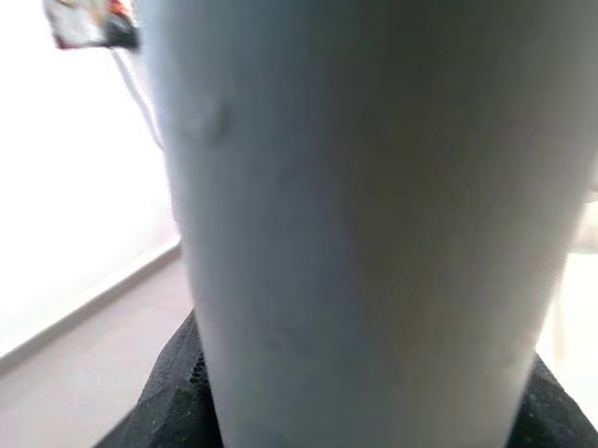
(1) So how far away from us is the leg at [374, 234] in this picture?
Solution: That's 0.037 m.
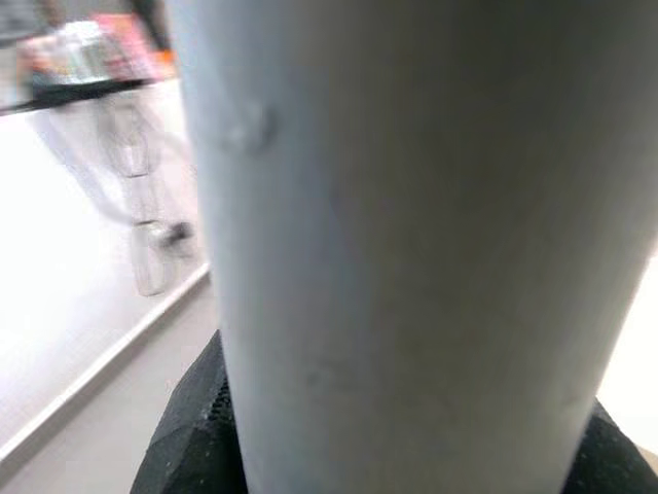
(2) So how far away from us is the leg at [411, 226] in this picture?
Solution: That's 0.046 m.
